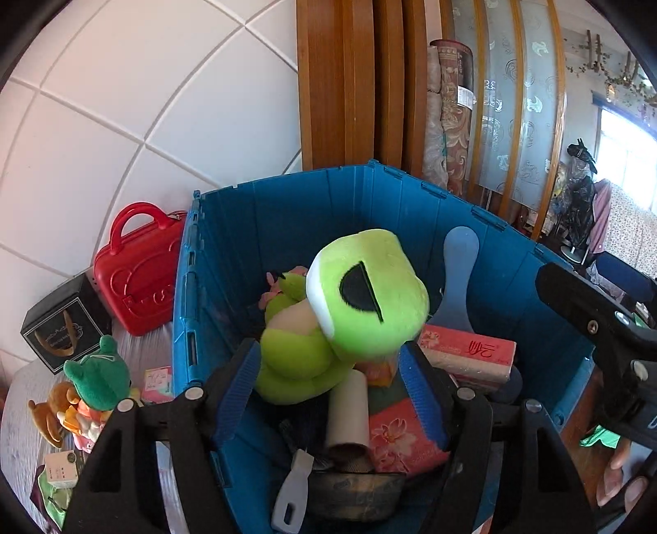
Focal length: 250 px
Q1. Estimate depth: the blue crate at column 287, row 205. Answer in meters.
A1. 0.508 m

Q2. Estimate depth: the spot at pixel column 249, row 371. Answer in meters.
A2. 0.096 m

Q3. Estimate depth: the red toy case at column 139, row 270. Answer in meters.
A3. 0.426 m

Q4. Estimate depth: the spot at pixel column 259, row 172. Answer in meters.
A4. 0.668 m

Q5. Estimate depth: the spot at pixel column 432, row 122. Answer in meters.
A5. 0.786 m

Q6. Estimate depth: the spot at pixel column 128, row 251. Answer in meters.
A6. 0.404 m

